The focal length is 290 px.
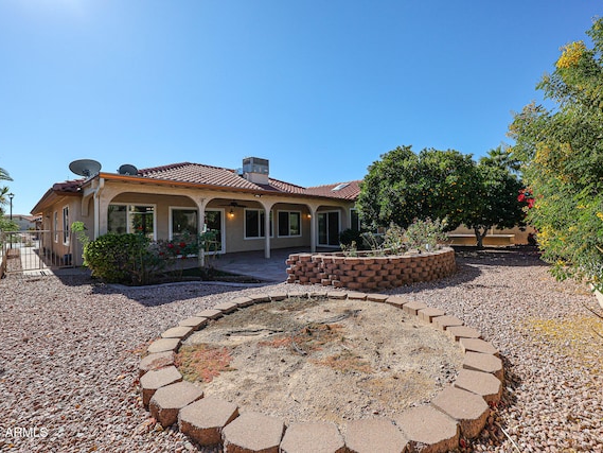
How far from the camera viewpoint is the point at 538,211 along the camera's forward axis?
503 cm

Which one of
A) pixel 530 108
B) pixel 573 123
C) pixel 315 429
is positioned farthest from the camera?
pixel 530 108

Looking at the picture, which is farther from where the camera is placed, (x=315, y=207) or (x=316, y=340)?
(x=315, y=207)

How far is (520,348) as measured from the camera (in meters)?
2.96

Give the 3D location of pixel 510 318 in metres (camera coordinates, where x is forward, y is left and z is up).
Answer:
(3.84, -2.80, -1.24)

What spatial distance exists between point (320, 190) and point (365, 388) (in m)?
17.9

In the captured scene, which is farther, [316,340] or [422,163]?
[422,163]

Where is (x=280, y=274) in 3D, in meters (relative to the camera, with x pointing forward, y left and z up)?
(8.19, 0.58, -1.33)

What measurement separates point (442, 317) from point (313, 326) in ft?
5.40

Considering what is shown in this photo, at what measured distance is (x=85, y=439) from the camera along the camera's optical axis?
6.25 feet

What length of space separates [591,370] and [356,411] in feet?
7.17

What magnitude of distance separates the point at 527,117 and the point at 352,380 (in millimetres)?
5501

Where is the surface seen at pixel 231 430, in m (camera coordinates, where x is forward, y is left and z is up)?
(1.79, 0.42, -1.23)

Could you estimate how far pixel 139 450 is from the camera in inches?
70.7

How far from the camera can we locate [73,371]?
9.27ft

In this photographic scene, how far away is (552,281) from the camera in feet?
19.6

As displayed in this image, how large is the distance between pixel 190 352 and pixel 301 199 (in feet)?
31.1

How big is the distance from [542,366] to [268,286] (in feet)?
15.8

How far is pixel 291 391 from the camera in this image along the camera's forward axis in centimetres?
231

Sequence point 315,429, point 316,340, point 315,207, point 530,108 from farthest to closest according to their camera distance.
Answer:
1. point 315,207
2. point 530,108
3. point 316,340
4. point 315,429

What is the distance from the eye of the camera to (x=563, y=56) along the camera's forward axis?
4209 mm

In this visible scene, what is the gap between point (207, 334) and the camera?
3576mm
